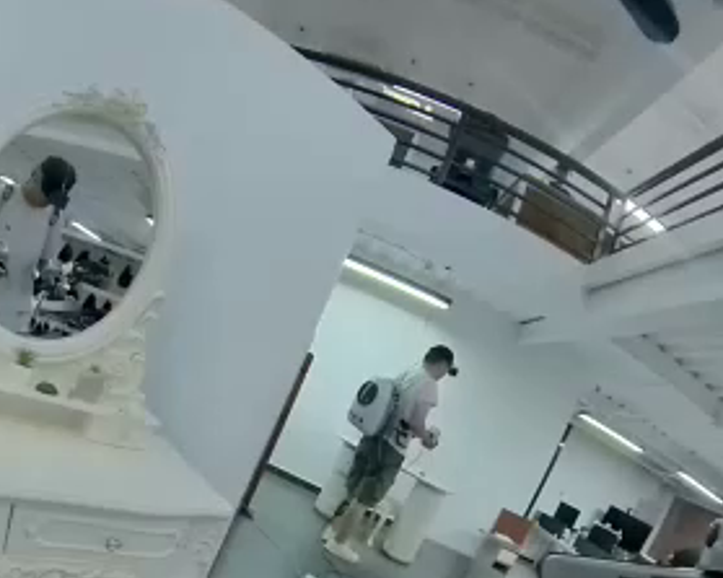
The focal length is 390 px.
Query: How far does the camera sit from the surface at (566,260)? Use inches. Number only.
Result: 131.8
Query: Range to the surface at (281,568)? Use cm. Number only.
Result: 187.3
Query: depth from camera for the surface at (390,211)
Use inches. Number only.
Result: 131.5
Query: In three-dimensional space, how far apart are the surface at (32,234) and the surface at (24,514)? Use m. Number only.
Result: 0.672
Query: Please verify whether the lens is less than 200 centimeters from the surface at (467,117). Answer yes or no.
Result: no
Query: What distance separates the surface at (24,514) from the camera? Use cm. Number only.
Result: 42.4
